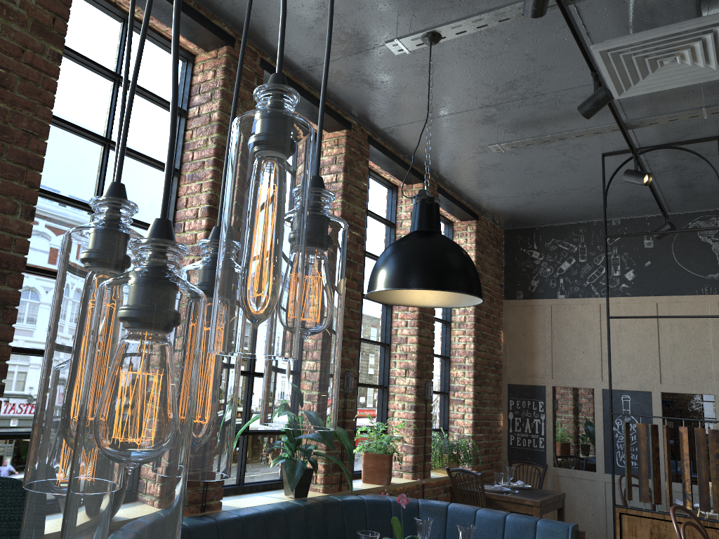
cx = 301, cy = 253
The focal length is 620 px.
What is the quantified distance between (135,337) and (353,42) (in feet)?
10.8

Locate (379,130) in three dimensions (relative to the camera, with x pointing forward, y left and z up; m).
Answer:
(4.53, -0.57, 0.90)

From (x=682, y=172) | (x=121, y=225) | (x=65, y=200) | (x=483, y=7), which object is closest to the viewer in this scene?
(x=121, y=225)

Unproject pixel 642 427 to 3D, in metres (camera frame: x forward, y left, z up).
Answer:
(4.13, -2.28, -1.16)

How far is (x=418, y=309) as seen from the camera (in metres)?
4.99

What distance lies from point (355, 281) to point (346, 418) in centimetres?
91

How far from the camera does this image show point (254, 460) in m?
3.71

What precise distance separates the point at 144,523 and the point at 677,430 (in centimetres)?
629

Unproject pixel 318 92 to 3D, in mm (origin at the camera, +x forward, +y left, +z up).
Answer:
(4013, -112, 1042)

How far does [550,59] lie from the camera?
3.45 metres

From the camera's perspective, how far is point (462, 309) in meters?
6.06

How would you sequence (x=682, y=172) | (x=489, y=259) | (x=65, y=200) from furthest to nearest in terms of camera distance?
(x=489, y=259)
(x=682, y=172)
(x=65, y=200)

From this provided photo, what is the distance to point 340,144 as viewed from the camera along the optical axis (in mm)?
4280

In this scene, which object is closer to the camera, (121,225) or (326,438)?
(121,225)

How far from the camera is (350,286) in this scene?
4.17m

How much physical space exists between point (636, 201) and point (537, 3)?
3.90 meters

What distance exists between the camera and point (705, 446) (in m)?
3.91

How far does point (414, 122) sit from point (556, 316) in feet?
10.0

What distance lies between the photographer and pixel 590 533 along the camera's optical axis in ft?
18.7

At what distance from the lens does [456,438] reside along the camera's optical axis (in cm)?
544

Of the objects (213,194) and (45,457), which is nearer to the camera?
(45,457)

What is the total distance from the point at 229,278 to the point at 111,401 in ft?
0.51

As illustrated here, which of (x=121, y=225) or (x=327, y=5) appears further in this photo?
(x=327, y=5)
